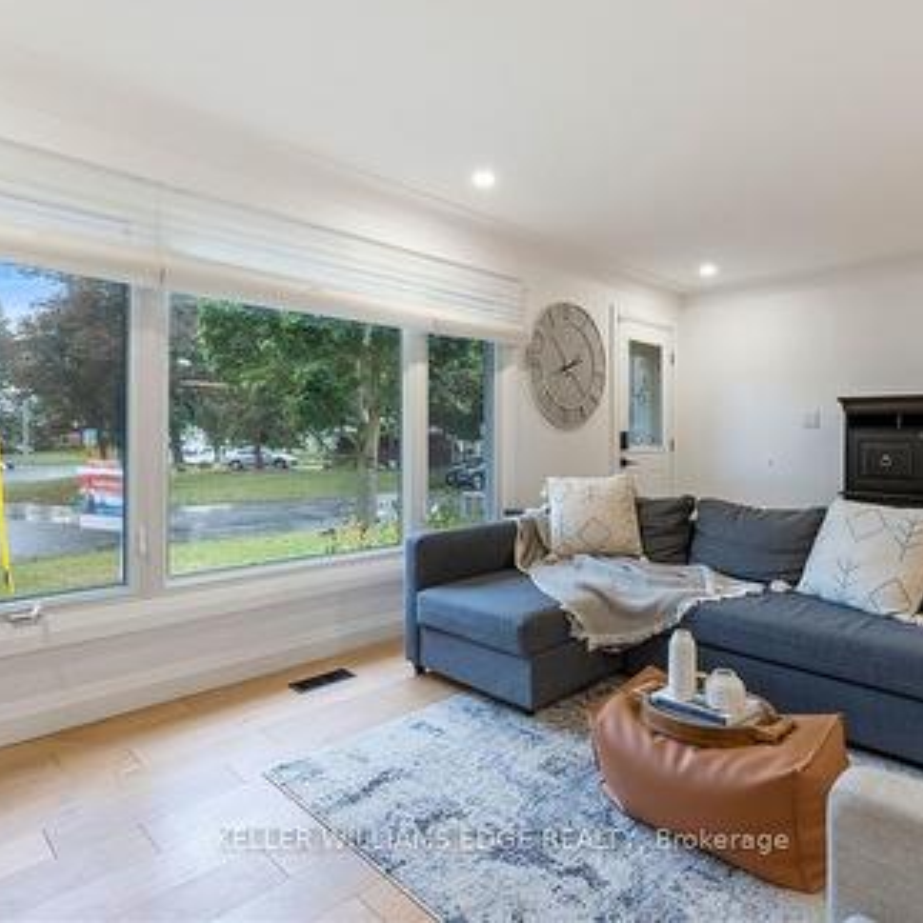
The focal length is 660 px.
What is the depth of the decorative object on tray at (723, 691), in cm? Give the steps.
Edge pixels: (729, 668), (730, 720)
True size ≈ 14.4 cm
Apparent size = √((730 − 729)² + (720 − 668)²) = 52 px
Distance from the camera = focal length × true size / apparent size = 660 × 14.4 / 52 = 182.8 cm
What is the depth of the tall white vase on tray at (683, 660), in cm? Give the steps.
Edge pixels: (683, 628), (683, 700)
True size ≈ 21.1 cm
Apparent size = 700 − 628 = 72 px
Distance from the camera = focal length × true size / apparent size = 660 × 21.1 / 72 = 193.4 cm
